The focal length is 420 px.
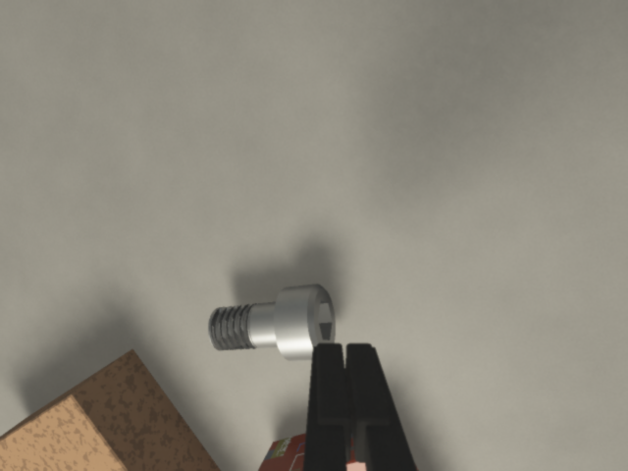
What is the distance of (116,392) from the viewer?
211mm

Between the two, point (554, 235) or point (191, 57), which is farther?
point (191, 57)

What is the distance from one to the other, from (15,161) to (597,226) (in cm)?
26.9

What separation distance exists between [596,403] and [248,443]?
0.537 feet

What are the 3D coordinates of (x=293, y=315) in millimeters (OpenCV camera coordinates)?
(-8, 31, 165)

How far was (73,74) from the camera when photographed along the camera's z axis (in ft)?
0.649

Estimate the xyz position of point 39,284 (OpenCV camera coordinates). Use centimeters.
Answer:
(-15.5, 2.8, 24.0)

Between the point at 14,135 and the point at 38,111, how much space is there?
22 mm

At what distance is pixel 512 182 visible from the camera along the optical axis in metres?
0.156

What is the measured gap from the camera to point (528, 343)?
0.170 meters

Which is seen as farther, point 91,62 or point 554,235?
point 91,62

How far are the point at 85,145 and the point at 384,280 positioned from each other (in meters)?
0.156

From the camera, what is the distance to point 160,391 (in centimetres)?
23.2

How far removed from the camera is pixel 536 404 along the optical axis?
0.575 ft

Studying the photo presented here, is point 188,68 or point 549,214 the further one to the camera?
point 188,68

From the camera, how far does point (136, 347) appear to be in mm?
232

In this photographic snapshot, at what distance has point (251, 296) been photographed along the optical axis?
0.202m
